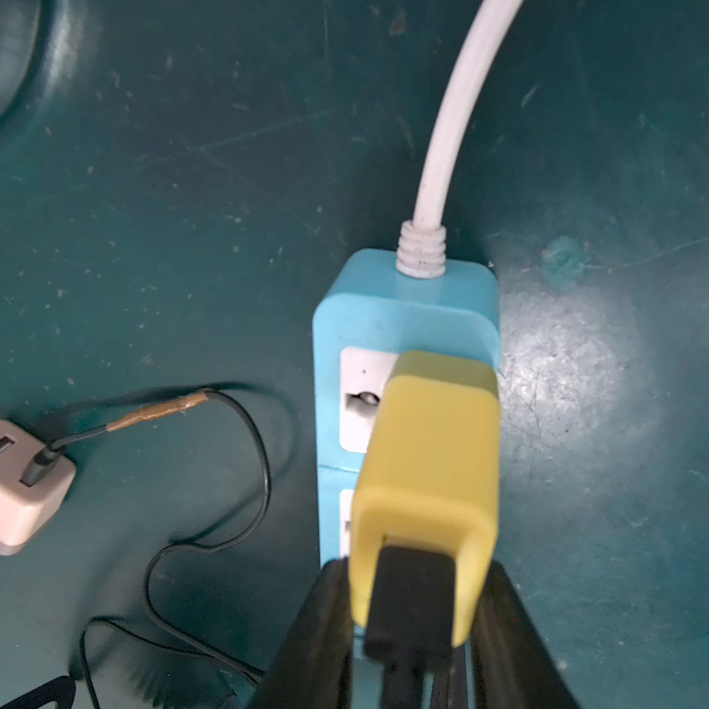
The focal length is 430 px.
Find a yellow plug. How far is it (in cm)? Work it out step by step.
Location: (425, 502)
Edge pixels: (358, 479), (497, 510)
Span in the image = sqrt((497 - 358)^2 + (510 - 479)^2) = 142 px
Physical span ≈ 2.5 cm
Distance = focal length * physical span / span in the image = 430 * 2.5 / 142 = 7.6 cm
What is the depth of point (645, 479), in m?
0.157
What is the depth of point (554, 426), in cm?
15.3
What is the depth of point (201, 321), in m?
0.157
